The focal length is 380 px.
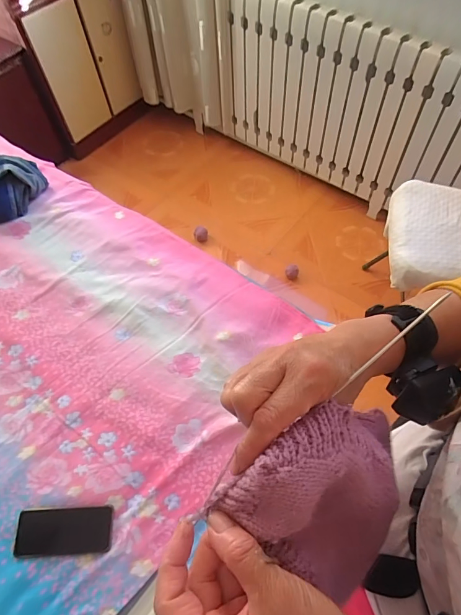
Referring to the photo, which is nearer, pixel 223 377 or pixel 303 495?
pixel 303 495

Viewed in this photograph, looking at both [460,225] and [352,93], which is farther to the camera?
[352,93]

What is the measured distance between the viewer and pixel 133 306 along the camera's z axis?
3.036ft

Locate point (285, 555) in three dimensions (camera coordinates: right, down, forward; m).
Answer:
(0.035, 0.158, 0.221)

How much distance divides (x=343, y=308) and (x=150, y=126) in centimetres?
147.3

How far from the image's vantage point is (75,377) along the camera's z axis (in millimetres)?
837

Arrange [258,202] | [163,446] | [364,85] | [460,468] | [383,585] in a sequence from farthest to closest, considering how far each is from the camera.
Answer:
1. [258,202]
2. [364,85]
3. [163,446]
4. [383,585]
5. [460,468]

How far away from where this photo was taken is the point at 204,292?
931 mm

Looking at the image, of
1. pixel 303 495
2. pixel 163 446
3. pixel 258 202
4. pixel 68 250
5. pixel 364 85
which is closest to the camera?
pixel 303 495

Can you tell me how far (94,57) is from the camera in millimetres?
2062

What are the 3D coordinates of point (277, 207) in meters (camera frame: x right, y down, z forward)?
(0.234, -0.443, 1.804)

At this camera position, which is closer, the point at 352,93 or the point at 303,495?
the point at 303,495

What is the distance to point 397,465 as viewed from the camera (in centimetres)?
34.3

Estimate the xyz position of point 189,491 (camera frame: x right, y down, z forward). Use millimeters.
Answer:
(-74, 357, 695)

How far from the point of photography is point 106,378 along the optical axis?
0.824m

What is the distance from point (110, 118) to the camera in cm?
223.0

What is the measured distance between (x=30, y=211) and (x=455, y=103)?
53.38 inches

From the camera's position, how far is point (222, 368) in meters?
0.825

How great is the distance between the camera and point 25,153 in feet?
4.431

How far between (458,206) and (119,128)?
5.985ft

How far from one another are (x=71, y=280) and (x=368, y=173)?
1.250 m

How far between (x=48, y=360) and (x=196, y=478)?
429 millimetres

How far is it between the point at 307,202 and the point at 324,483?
5.763 feet
